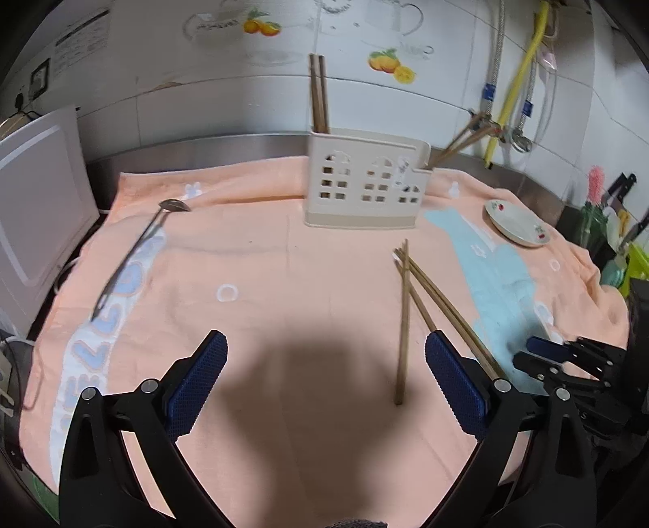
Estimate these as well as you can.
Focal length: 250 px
Input: Depth of the spot at pixel <166, 387> from the viewer?
Output: 6.4 centimeters
Input: Could you work out the distance between the spot at pixel <291, 209> and the spot at pixel <264, 115>?
Output: 18.2 centimeters
Input: nearer the camera? the spot at pixel <416, 448> or the spot at pixel <366, 154>
Output: the spot at pixel <416, 448>
